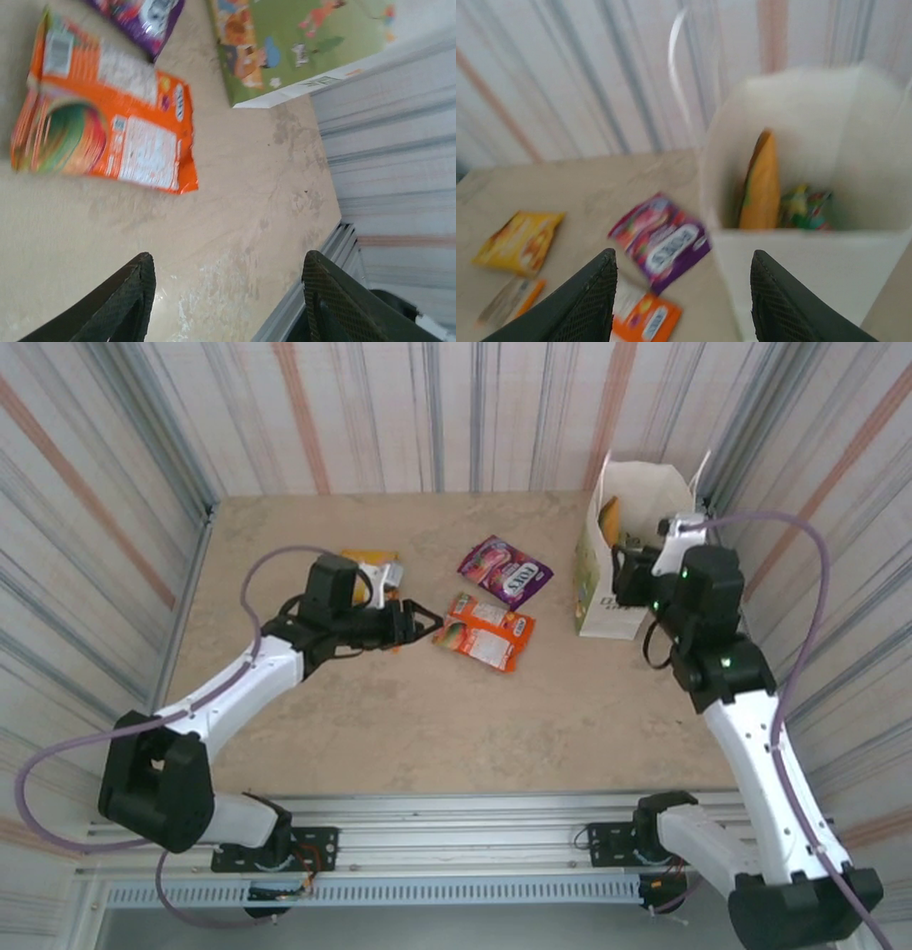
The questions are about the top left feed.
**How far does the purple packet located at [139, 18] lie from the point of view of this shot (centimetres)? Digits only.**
27

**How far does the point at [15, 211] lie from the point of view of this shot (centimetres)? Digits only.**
20

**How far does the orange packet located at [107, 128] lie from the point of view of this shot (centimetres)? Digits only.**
23

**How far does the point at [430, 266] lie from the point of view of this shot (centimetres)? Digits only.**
65

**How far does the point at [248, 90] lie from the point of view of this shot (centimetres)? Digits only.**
38

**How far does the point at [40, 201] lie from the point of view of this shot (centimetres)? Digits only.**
21

